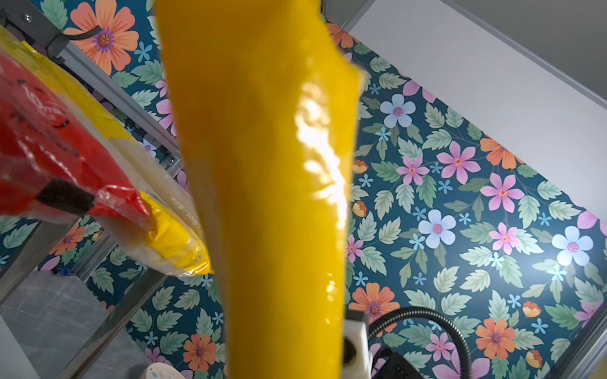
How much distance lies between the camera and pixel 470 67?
874mm

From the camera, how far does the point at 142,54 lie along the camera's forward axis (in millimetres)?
562

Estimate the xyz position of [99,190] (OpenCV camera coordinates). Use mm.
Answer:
(-81, 1, 115)

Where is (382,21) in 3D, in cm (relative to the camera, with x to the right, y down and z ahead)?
(21.3, -43.0, 92.3)

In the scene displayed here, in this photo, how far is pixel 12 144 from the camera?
0.089 m

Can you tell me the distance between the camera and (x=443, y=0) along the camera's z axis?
3.071 feet

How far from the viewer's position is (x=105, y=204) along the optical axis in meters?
0.121

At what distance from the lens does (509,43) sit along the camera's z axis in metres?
0.890

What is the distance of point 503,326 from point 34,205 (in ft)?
2.892

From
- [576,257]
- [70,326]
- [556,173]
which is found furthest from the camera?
[556,173]

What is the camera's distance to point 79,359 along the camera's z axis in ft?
1.089

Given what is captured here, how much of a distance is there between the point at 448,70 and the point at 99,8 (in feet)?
2.621

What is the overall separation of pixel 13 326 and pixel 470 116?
1061mm

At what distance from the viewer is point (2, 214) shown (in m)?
0.095

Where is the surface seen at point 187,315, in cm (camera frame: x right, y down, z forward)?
(-30.4, 30.9, 74.8)

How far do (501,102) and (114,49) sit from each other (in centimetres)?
88.1

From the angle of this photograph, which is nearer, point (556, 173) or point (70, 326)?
point (70, 326)

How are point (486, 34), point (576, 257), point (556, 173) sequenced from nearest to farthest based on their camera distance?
point (576, 257) < point (556, 173) < point (486, 34)

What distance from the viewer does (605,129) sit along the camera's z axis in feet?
2.693

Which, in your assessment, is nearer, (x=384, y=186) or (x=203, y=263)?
(x=203, y=263)

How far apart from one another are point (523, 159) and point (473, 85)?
21.6 cm

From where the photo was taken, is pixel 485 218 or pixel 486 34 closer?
pixel 485 218

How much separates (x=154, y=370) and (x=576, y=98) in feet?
3.829
